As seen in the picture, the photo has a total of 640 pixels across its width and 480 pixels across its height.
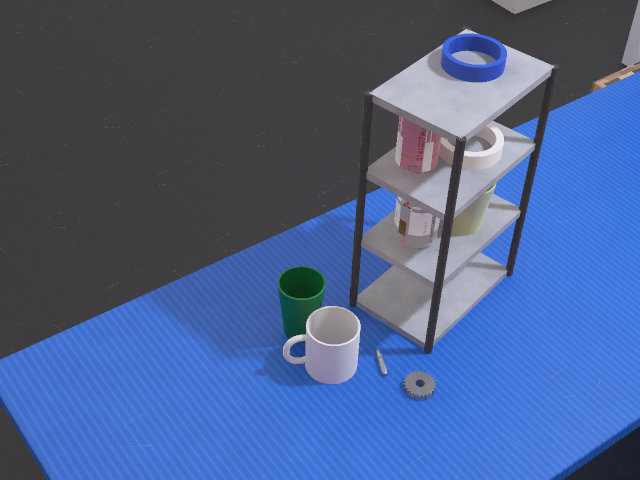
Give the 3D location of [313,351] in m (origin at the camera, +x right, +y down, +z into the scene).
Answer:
(-0.010, 0.166, 1.465)

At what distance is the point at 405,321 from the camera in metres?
1.582

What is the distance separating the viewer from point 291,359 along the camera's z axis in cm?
149.0

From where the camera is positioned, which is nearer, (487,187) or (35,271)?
(487,187)

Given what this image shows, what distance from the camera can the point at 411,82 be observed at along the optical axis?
1.367 metres

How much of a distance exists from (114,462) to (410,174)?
23.14 inches

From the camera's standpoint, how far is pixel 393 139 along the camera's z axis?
3137 mm

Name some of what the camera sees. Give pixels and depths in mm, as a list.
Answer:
- cup (301, 288): 1554 mm
- gear (421, 380): 1496 mm

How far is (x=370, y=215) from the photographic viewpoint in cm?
179.2

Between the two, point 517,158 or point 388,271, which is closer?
point 517,158

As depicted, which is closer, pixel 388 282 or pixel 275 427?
pixel 275 427

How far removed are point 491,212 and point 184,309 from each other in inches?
20.53

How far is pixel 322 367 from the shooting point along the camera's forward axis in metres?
1.476

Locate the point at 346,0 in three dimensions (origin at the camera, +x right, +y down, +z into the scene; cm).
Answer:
(10.2, -92.4, 379.4)

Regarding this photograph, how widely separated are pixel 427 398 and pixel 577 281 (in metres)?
0.382

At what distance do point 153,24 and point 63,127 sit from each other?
68.4cm

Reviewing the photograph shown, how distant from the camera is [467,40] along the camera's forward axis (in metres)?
1.422

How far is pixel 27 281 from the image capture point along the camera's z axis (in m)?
2.617
